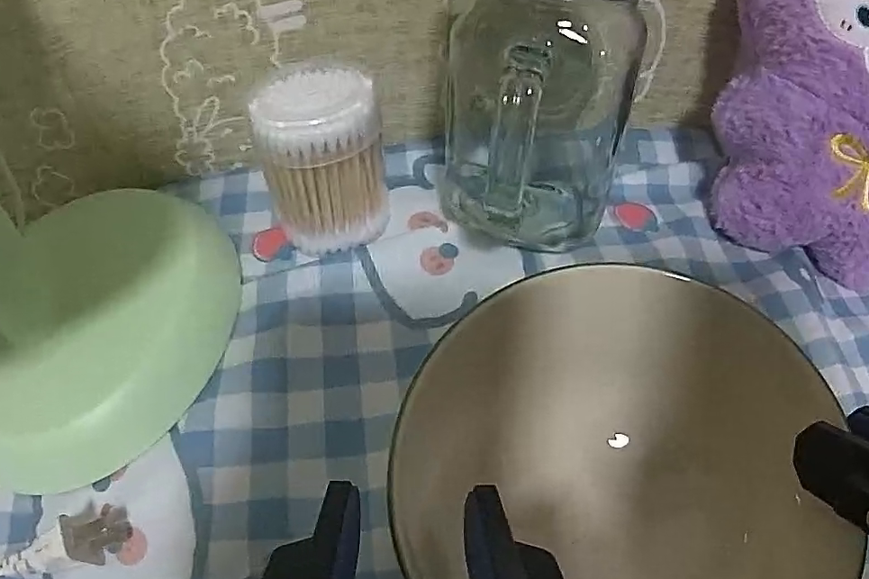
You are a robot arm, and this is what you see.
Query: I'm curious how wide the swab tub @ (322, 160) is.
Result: 2.0 inches
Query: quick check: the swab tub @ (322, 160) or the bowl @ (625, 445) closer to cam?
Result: the bowl
